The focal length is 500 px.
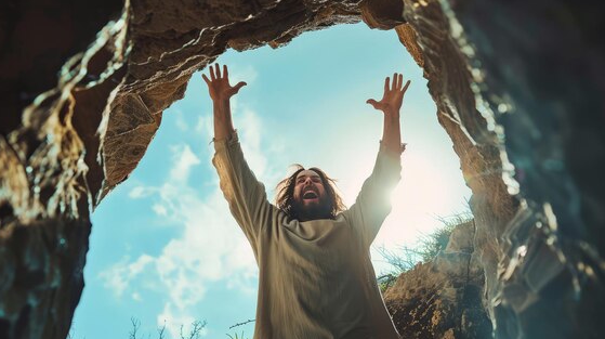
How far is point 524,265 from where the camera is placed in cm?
230

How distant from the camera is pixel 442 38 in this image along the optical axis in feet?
8.20

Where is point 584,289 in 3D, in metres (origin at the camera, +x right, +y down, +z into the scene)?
(1.02, 0.43, 1.80)

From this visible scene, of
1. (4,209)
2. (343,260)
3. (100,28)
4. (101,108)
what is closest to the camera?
(4,209)

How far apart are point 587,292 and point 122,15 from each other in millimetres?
2318

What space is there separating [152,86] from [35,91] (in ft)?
8.46

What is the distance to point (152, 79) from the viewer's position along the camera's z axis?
4.38 m

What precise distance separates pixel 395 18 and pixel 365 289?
7.57 ft

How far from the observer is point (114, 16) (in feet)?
7.76

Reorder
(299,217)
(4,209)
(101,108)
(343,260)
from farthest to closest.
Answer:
1. (299,217)
2. (343,260)
3. (101,108)
4. (4,209)

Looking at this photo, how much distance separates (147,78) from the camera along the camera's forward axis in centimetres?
430

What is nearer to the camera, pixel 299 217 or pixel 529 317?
pixel 529 317

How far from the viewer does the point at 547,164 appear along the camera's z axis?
173 centimetres

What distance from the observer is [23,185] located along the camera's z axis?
205cm

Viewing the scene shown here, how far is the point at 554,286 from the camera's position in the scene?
203 cm

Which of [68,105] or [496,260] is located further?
[496,260]

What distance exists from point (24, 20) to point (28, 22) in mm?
17

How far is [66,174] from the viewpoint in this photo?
7.82 feet

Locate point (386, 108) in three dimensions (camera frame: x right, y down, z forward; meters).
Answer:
(0.71, -0.51, 4.24)

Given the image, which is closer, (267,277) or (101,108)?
(101,108)

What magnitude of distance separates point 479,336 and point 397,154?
2.64 meters

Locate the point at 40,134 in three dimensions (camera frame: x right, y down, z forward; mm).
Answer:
(-1111, -147, 2162)

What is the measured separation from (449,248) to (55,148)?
5.18 m
